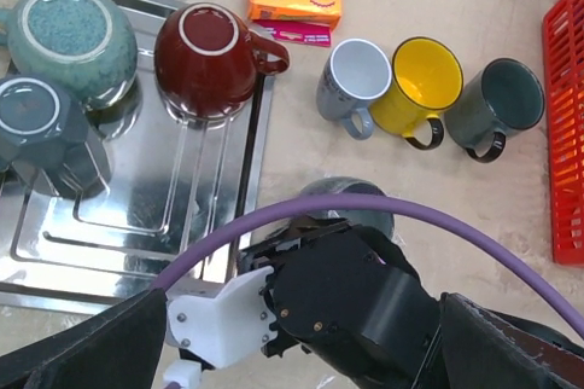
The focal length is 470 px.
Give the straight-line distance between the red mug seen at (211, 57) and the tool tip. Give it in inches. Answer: 14.3 in
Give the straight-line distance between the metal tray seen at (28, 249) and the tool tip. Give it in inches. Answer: 15.6 in
